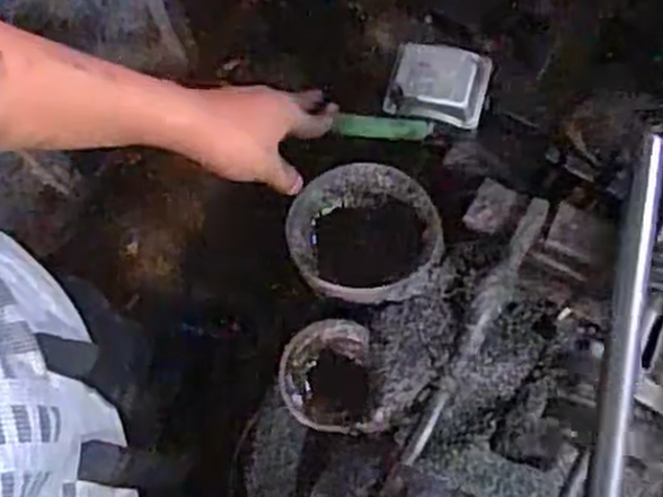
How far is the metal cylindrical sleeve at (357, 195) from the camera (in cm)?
69.7
